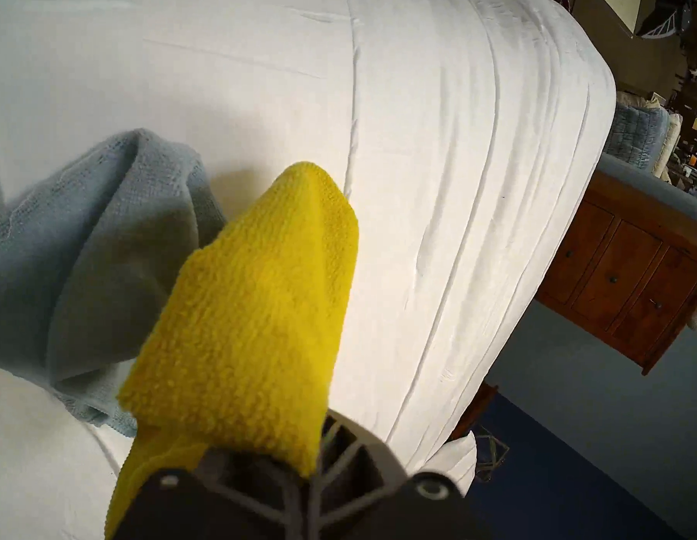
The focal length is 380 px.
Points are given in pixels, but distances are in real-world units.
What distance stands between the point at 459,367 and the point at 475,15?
64.7 cm

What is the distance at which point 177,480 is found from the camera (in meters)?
0.066

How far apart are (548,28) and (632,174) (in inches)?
72.66

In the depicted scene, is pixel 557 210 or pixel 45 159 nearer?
pixel 45 159

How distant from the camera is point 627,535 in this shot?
1981 mm

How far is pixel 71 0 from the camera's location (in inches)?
5.11

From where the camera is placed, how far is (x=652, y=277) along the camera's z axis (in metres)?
1.530

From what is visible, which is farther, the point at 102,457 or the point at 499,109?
the point at 499,109

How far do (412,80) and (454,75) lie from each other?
0.224 ft

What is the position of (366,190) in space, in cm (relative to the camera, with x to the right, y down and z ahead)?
(1.5, -6.4, 30.6)

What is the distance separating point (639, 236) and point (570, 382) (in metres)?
1.175

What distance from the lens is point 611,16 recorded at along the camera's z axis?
9.462ft

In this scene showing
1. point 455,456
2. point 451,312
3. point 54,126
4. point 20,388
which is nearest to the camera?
point 54,126

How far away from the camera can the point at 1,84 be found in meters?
0.118

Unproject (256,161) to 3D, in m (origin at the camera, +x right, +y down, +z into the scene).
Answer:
(-0.053, -0.066, 0.221)

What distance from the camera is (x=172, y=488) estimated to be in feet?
0.210

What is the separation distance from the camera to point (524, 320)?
244.2 cm
